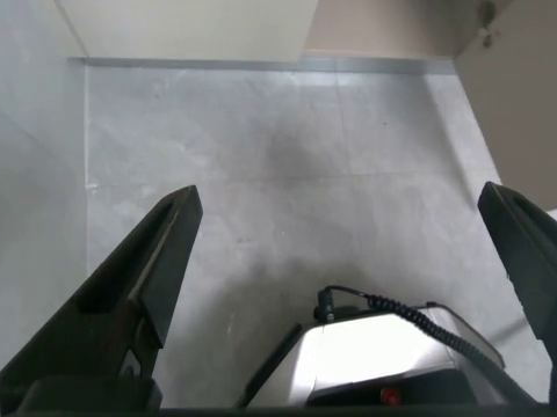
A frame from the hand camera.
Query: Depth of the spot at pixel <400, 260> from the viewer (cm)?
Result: 87.7 cm.
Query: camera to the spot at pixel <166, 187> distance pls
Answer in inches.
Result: 32.6 in.
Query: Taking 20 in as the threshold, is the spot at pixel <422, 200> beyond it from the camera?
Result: Yes.
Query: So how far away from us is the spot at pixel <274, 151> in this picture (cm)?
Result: 89.5 cm.
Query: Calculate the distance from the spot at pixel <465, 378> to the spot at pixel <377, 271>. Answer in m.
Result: 0.332 m.
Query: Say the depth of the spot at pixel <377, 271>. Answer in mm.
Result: 862 mm.
